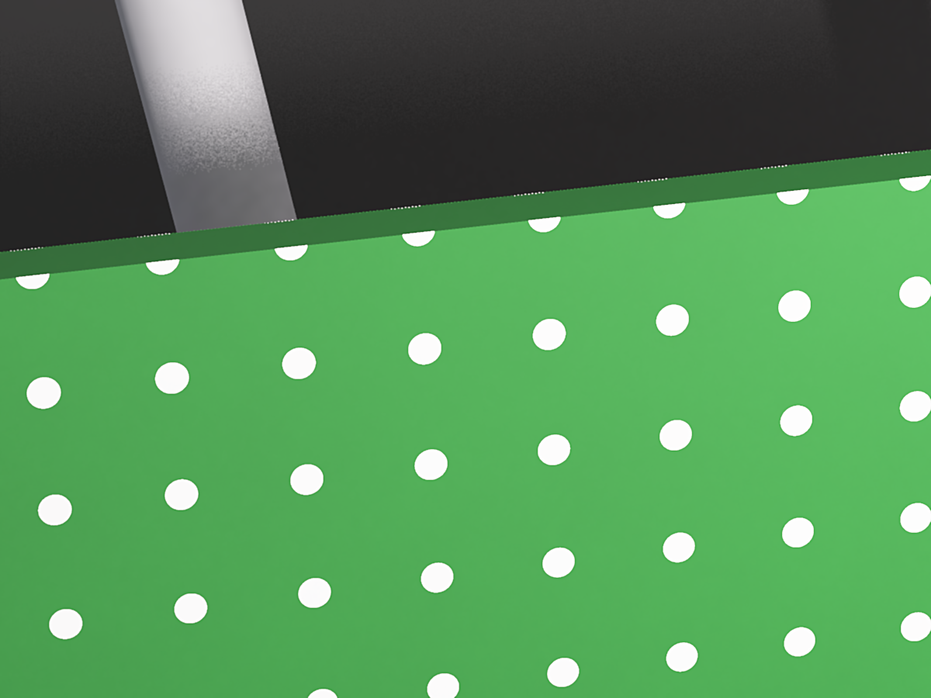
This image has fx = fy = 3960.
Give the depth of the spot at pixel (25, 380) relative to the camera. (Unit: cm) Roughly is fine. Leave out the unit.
105
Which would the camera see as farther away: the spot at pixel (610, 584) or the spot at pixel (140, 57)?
spot at pixel (140, 57)
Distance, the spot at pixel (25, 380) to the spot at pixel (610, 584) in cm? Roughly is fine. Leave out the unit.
18
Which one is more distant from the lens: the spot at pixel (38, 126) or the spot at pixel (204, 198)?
spot at pixel (38, 126)
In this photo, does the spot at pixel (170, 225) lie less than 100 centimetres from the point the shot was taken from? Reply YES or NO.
NO
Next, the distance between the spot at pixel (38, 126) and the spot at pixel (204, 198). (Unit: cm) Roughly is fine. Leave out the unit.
64
